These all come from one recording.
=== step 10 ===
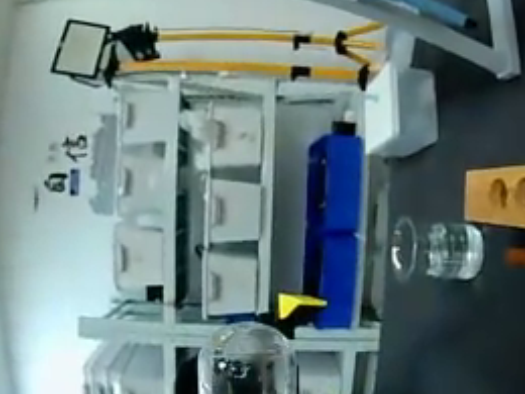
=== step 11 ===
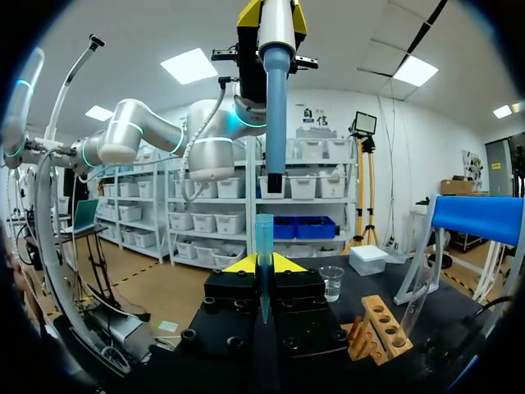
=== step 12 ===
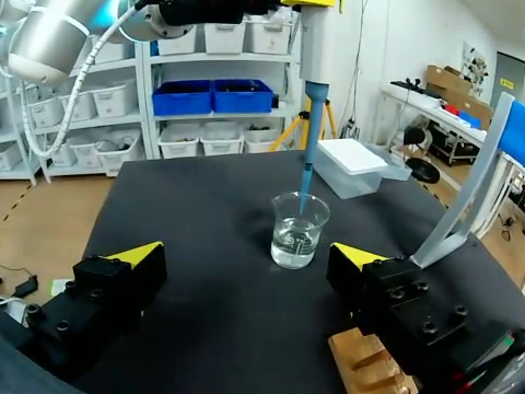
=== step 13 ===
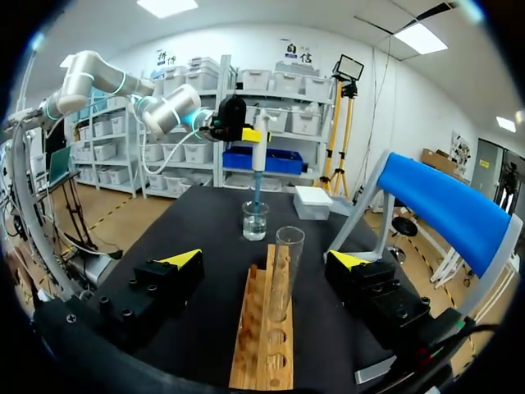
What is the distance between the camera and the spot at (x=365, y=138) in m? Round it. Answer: 2.1
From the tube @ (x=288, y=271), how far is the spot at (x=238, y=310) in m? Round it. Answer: 0.2
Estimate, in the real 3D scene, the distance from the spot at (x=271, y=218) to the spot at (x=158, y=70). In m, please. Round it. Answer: 2.9
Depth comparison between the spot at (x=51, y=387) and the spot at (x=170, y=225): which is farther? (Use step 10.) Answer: spot at (x=51, y=387)
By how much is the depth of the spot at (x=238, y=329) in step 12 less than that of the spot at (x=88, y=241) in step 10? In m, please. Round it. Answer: 2.1
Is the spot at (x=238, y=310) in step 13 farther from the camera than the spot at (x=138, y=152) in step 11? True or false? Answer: false
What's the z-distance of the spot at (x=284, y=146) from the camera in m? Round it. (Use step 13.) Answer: 2.3
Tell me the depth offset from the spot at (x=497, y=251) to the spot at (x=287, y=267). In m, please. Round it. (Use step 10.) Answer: 2.0
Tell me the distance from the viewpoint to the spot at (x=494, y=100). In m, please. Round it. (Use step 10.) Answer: 0.4
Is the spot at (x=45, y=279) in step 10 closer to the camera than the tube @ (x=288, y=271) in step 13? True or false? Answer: false
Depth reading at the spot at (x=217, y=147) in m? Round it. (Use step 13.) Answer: 1.8
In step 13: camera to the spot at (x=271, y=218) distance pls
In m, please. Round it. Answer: 0.5
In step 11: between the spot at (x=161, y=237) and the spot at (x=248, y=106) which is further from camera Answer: spot at (x=161, y=237)
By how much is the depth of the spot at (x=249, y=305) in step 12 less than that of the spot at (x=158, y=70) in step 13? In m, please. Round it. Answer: 1.6
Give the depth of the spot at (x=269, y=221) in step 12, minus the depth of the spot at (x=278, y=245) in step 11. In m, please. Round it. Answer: -1.8
